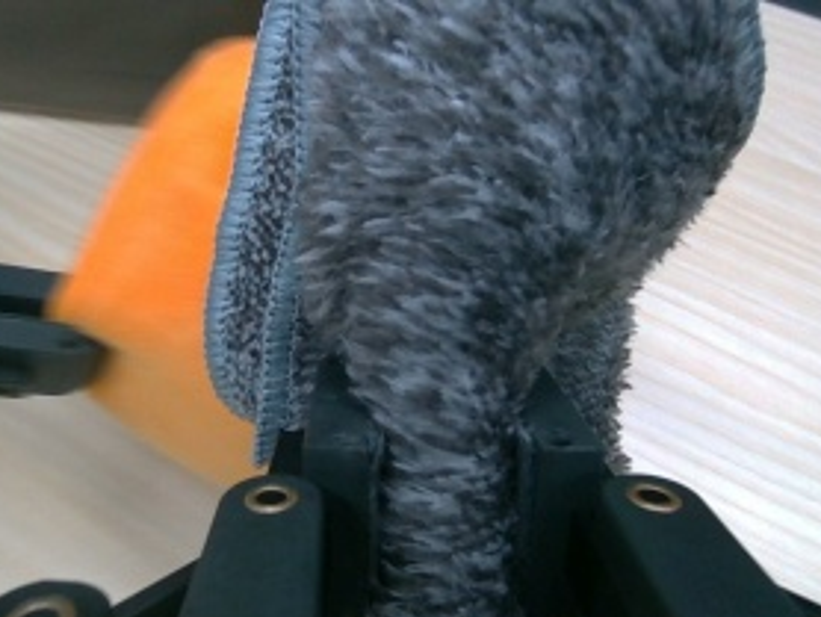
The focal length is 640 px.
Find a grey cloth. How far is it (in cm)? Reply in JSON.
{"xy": [518, 131], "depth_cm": 7.0}
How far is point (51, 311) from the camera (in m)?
0.156
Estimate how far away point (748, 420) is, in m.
0.239
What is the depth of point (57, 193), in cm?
28.0
